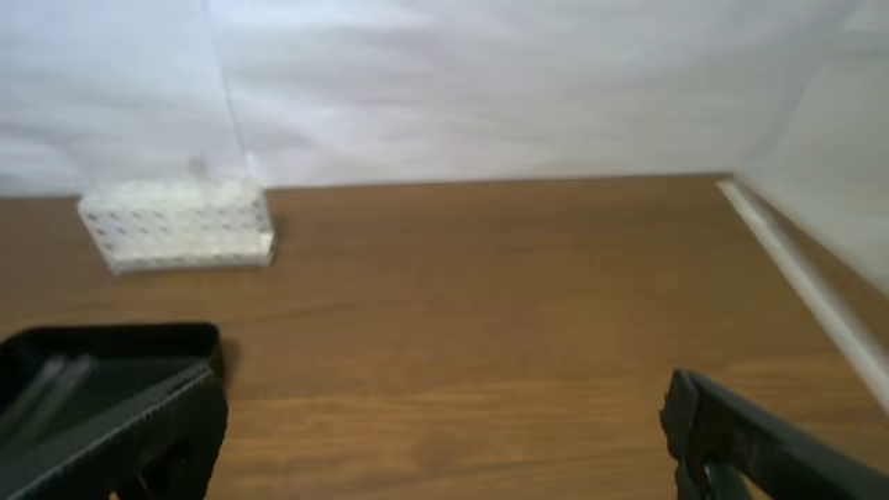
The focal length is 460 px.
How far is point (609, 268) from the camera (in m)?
0.54
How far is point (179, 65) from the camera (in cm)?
57.4
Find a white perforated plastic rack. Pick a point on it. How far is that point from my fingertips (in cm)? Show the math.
Where the fingertips would meet: pixel (443, 394), depth ≈ 9.9 cm
White perforated plastic rack: pixel (164, 224), depth ≈ 49.4 cm
Forward = object depth - fingertip depth = 49.4 - 9.9 = 39.5 cm
Right of the fingertips ≈ -30.4 cm
Down from the fingertips ≈ -6.3 cm
Distance = √(forward² + right² + down²) = √(39.5² + (-30.4)² + (-6.3)²) = 50.2 cm
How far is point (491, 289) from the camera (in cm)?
50.5
